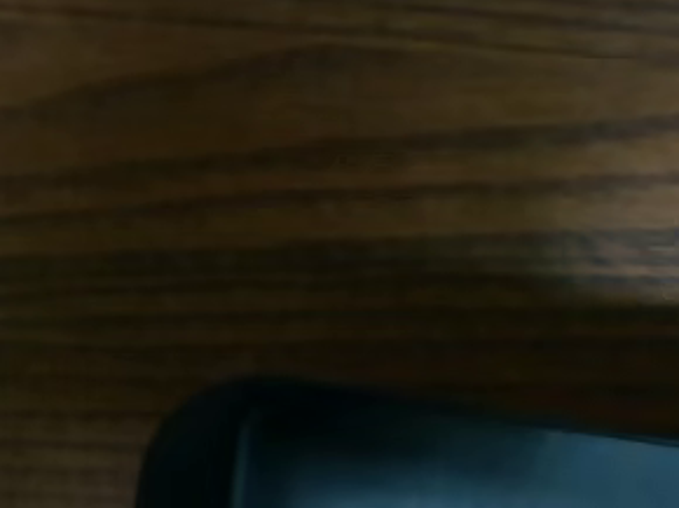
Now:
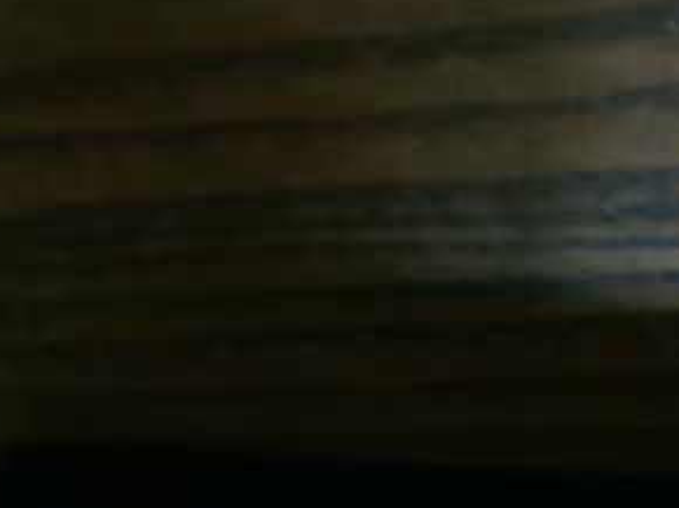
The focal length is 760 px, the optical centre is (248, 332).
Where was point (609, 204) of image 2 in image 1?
out of view
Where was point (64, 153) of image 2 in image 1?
[309, 203]
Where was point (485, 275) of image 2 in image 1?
[623, 301]
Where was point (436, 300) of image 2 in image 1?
[584, 320]
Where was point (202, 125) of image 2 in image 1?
[412, 186]
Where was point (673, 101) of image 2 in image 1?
out of view
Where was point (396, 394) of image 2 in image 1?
[552, 392]
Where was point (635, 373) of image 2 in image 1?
out of view
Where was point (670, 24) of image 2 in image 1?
out of view
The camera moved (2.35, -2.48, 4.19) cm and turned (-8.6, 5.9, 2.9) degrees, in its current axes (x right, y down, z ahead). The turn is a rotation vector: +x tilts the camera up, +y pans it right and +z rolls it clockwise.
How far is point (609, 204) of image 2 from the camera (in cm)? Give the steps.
Match in image 1: out of view, so can't triangulate
Estimated depth ≈ 11.7 cm
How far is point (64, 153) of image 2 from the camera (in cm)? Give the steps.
Match in image 1: (309, 203)
Lens distortion: small
With the camera's turn undone = (309, 203) rotated by (8.6, -5.9, -2.9) degrees = (222, 81)
Shift in x = 222 - 64 = 158 px
Pixels from centre = 222 - 248 = -26 px
Depth = (focal length × move right - pixels from centre × move ahead) / shift = (760 × 2.35 - (-26) × 4.19) / 158 = (1786 - (-108.94)) / 158 = 1894.94 / 158 = 12.0 cm
